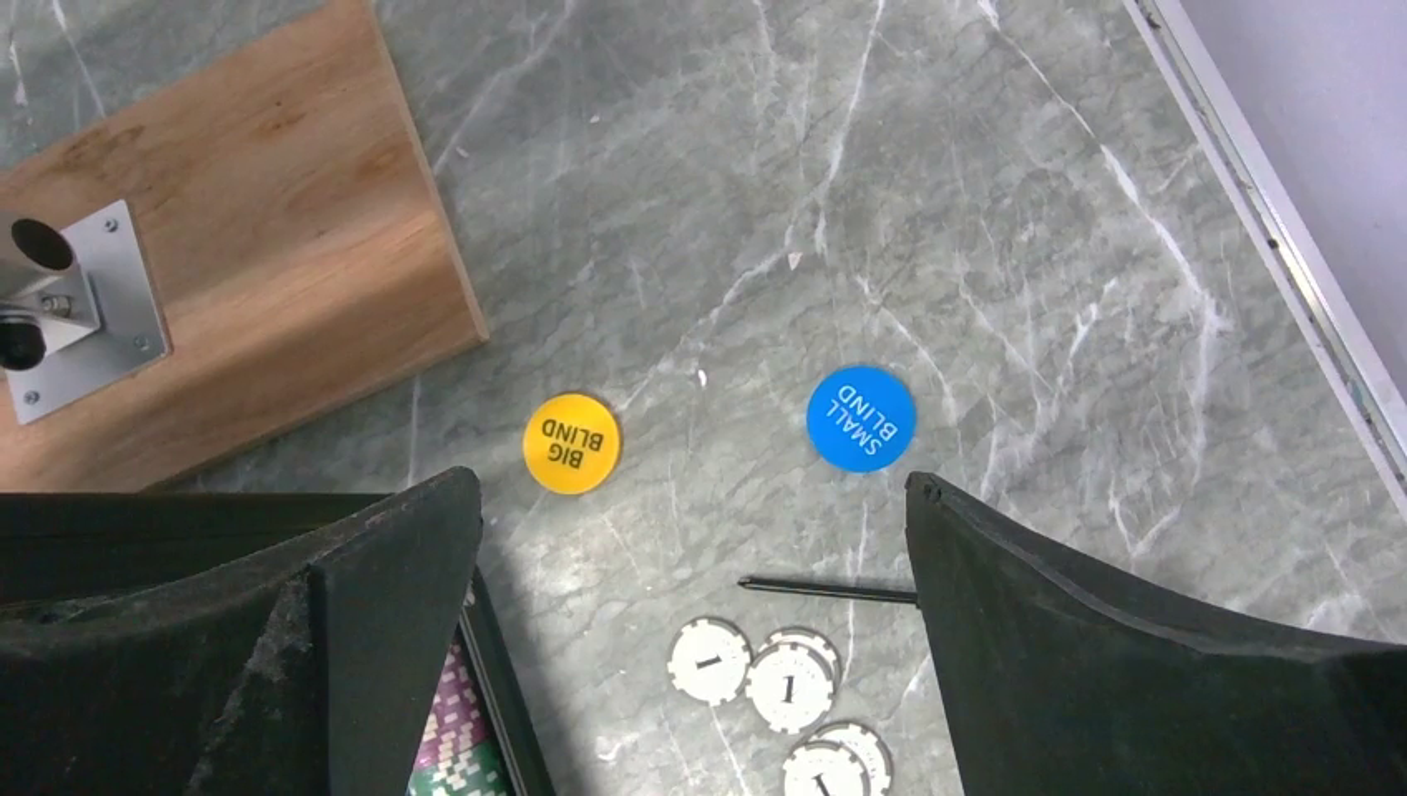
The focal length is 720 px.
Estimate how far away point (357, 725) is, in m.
0.099
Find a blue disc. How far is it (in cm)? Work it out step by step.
Pixel: (861, 418)
Edges: (807, 419), (915, 419)
Apparent span = 915 - 807 = 108 px
True span ~ 5.0 cm
Depth = focal length * true span / apparent span = 720 * 5.0 / 108 = 33.3 cm
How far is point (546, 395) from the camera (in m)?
0.371
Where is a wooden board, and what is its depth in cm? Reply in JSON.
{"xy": [261, 161], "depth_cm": 40.2}
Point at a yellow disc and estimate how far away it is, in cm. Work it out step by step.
Pixel: (573, 431)
Edges: (571, 393), (571, 493)
Apparent span = 493 - 393 = 100 px
True span ~ 5.0 cm
Depth = focal length * true span / apparent span = 720 * 5.0 / 100 = 36.0 cm
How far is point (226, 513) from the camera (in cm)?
22.2
